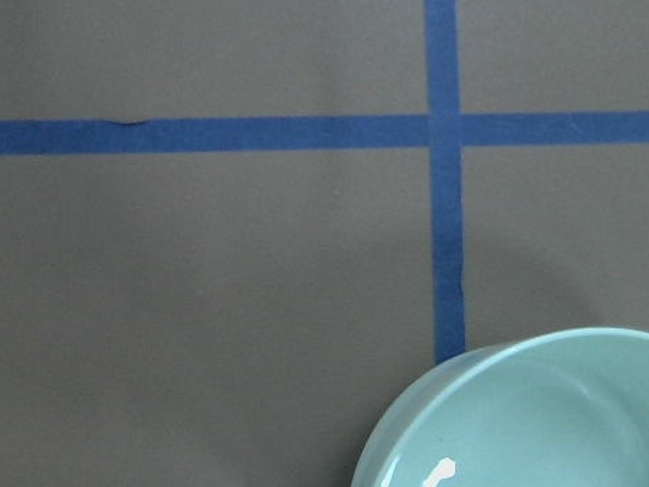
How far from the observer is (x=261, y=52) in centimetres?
19.5

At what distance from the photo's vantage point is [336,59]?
0.197m

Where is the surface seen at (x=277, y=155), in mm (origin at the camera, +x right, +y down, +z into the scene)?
(-14, -27, 196)

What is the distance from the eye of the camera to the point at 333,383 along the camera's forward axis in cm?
20.0

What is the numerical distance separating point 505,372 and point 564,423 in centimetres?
2.7

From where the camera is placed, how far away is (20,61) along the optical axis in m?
0.187

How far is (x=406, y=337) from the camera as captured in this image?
20.2 centimetres

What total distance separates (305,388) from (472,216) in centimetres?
7.4

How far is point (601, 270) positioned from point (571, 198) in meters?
0.025

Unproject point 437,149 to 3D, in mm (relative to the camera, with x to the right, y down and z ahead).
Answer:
(35, -29, 201)

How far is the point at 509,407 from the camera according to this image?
8.15 inches

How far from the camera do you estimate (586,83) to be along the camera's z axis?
0.674 ft

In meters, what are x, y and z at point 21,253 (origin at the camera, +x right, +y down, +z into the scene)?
(-0.089, 0.003, 0.189)

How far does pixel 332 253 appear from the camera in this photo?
199 mm

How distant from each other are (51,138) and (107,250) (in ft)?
0.120

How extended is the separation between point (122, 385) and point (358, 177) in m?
0.094

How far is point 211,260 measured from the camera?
19.5 centimetres

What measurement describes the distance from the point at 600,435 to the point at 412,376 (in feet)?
0.212
